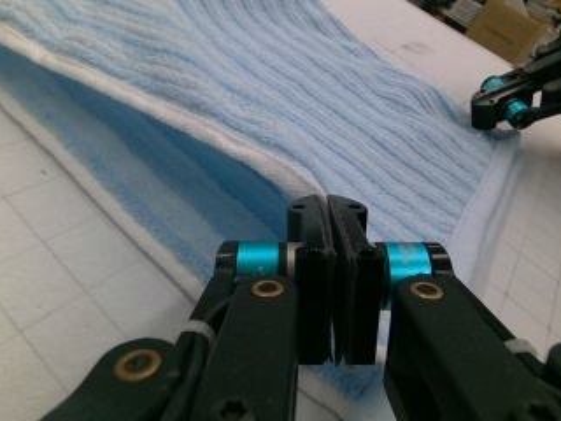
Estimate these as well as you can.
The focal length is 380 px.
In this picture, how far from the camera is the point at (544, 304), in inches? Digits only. 7.4
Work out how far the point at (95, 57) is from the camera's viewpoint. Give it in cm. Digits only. 16.9
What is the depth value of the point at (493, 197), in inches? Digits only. 9.4
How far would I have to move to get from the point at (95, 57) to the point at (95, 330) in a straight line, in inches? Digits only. 4.8
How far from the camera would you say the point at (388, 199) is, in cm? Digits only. 19.9
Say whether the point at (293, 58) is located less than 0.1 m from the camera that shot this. No
